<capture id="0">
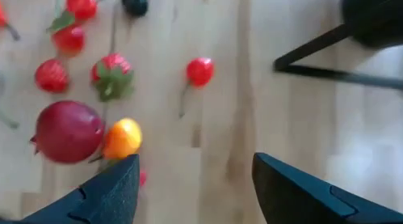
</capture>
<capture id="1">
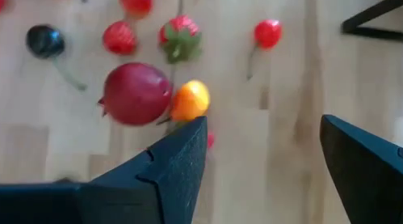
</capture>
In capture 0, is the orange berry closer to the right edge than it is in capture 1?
No
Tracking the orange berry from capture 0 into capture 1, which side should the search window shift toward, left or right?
Right
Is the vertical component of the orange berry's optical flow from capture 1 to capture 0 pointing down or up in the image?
Down
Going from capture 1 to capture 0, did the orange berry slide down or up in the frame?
Down
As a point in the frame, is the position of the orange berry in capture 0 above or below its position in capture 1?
Below
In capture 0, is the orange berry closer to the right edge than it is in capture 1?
No
